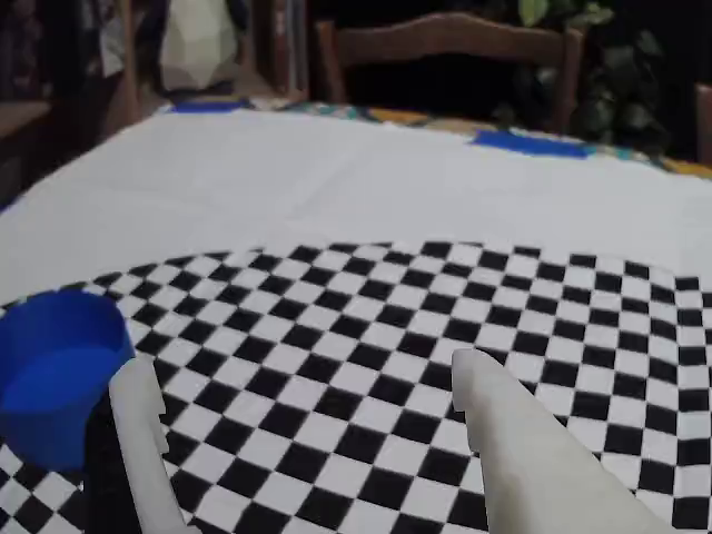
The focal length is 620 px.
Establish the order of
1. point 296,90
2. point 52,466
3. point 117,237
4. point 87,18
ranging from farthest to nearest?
1. point 296,90
2. point 87,18
3. point 117,237
4. point 52,466

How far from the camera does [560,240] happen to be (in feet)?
1.40

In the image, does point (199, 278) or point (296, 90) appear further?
point (296, 90)

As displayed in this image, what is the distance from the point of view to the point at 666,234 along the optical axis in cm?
43.9

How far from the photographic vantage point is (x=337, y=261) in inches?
15.80

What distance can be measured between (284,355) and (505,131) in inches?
15.10

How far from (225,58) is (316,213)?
0.93m

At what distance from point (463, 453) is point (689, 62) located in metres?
0.89

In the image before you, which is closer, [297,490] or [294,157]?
[297,490]

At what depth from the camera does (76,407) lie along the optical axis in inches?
9.00

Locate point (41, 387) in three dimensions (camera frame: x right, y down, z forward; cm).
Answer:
(-20.4, 7.1, 28.2)

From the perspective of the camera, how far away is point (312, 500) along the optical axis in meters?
0.24

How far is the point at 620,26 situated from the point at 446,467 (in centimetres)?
86.5

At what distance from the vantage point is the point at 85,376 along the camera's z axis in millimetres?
295

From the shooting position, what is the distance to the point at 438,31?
2.510 feet

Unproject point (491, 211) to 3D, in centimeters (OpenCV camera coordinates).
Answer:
(6.9, -3.9, 46.2)

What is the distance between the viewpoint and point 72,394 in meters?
0.28

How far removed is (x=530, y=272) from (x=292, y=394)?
0.18 metres

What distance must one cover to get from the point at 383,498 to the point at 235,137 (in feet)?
1.48

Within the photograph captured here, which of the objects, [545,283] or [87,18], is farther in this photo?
[87,18]

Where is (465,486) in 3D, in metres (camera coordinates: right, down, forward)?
(0.028, 0.097, 0.248)

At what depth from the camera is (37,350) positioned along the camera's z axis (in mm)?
299

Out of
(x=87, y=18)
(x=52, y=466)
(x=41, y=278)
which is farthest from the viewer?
(x=87, y=18)
